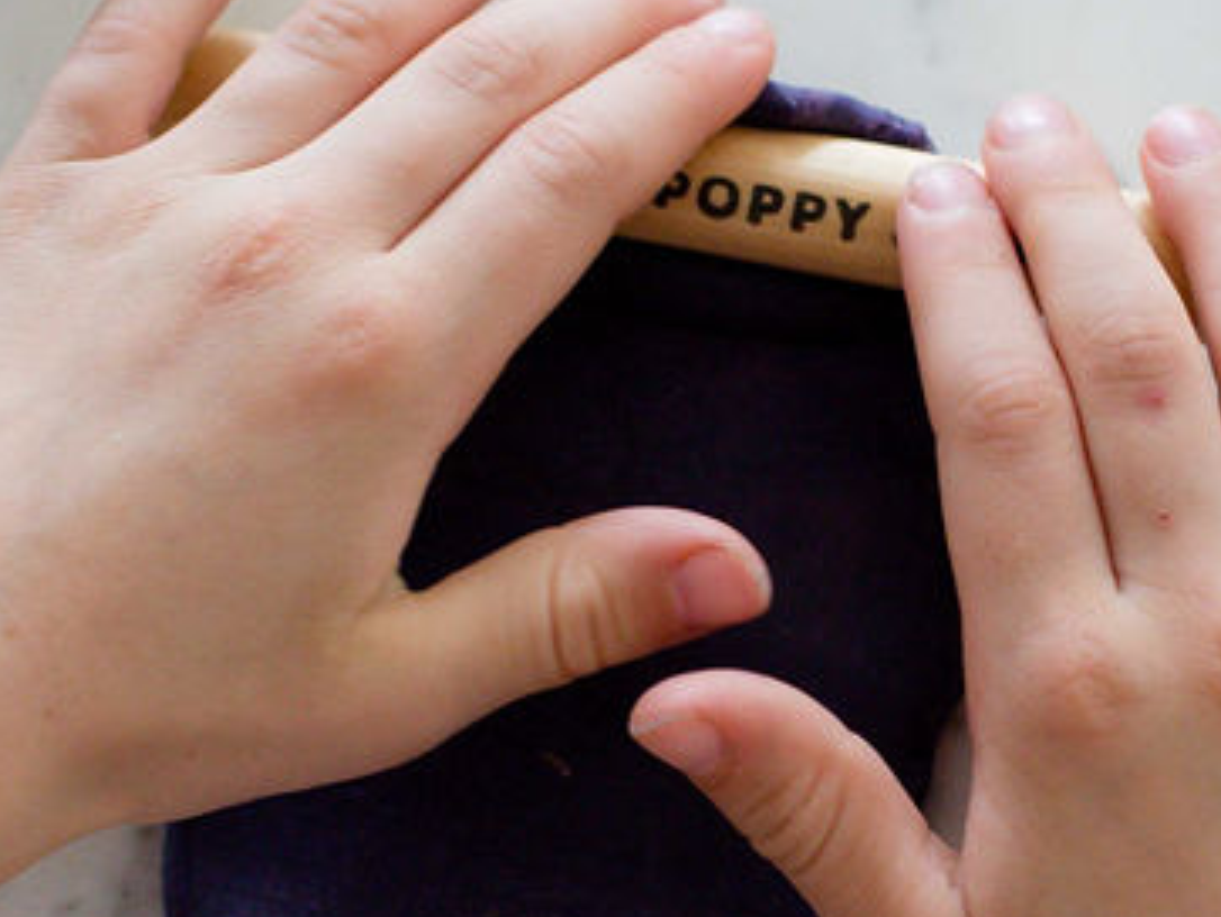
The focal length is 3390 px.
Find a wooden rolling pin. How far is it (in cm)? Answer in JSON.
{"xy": [730, 187], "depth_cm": 43.0}
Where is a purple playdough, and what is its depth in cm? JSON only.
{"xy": [558, 861], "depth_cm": 43.5}
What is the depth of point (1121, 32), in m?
0.461
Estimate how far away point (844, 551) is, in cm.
43.6
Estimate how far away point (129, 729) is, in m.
0.410
